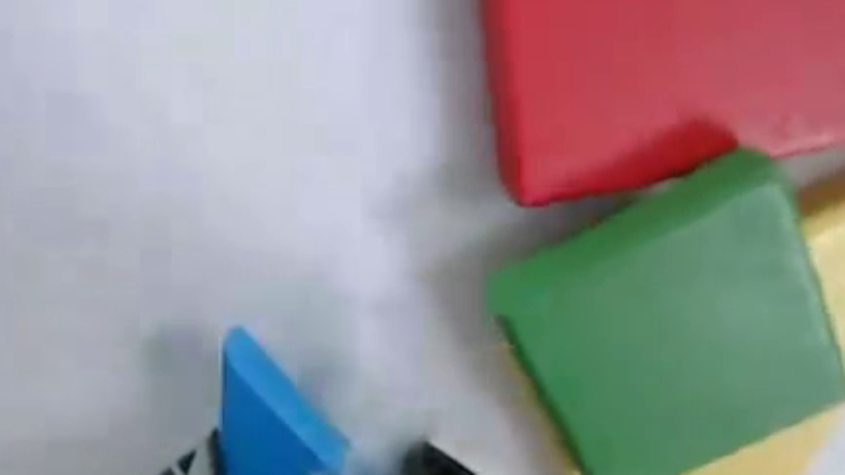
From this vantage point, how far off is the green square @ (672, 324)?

10.8 cm

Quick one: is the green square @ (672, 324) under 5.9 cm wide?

Yes

